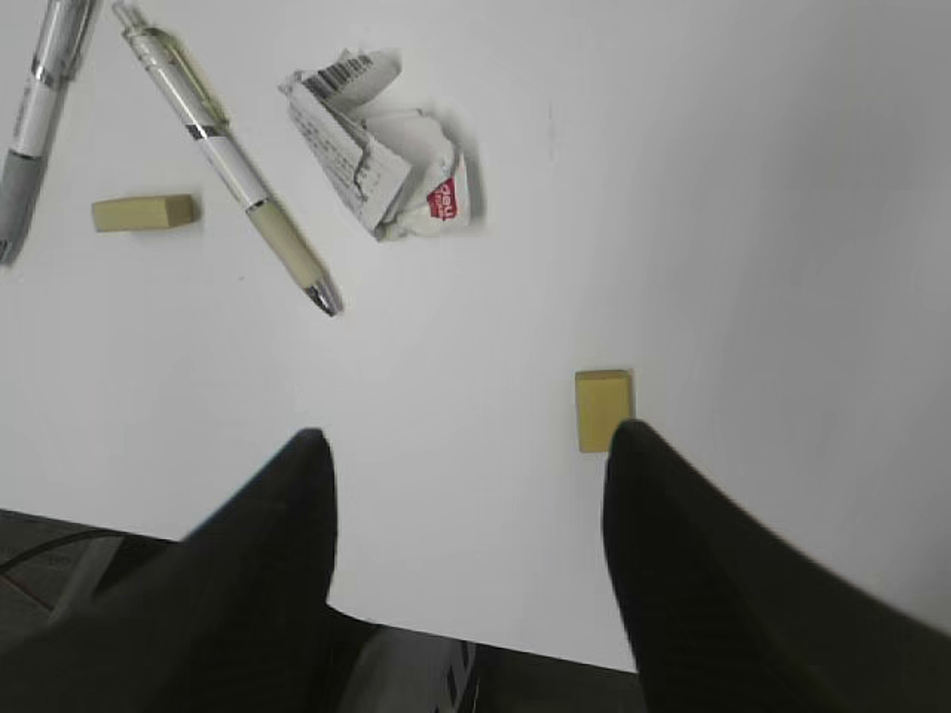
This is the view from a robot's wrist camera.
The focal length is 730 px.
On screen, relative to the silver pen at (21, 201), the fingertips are lower.
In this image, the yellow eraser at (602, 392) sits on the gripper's right.
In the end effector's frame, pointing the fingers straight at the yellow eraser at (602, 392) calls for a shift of 56 millimeters to the right and 73 millimeters down.
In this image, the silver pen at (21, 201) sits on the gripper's left.
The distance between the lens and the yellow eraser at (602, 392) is 296 millimeters.
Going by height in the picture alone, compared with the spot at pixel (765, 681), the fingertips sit higher.
